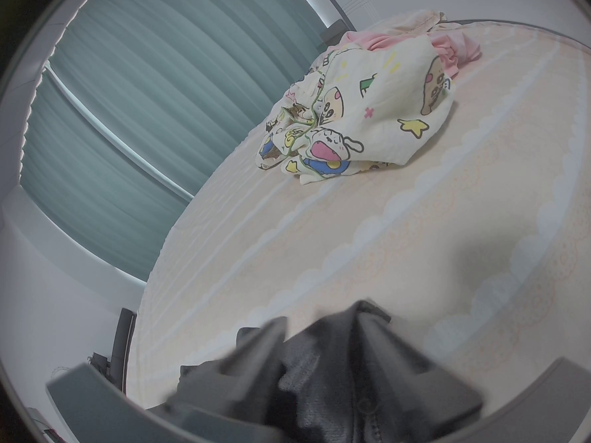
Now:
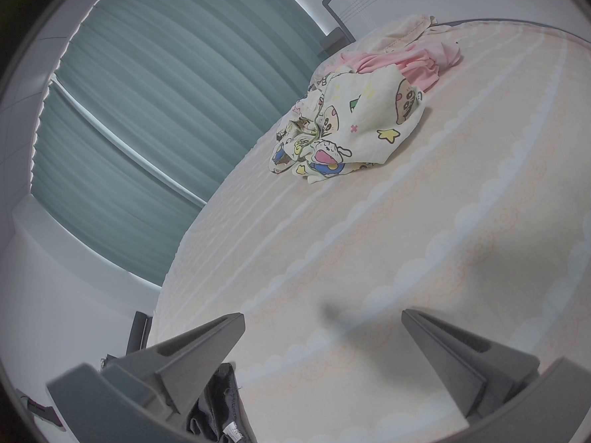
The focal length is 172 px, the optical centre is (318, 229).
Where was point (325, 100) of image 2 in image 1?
[327, 82]
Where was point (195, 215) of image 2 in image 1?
[182, 210]
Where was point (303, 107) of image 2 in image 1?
[298, 91]
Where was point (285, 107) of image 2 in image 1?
[280, 99]
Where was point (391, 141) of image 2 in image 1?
[418, 136]
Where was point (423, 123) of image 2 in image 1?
[450, 118]
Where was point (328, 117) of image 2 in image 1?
[329, 101]
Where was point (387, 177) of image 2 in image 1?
[410, 184]
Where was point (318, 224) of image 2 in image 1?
[313, 242]
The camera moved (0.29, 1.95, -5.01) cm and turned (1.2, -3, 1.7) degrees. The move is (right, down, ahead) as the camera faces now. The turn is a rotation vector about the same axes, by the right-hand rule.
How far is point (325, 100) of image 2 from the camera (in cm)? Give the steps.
Same point in image 1: (327, 82)
Lens distortion: too large to triangulate
Estimated depth: about 22.0 cm
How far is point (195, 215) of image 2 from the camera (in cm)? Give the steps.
Same point in image 1: (182, 210)
Lens distortion: too large to triangulate
Estimated depth: about 148.4 cm
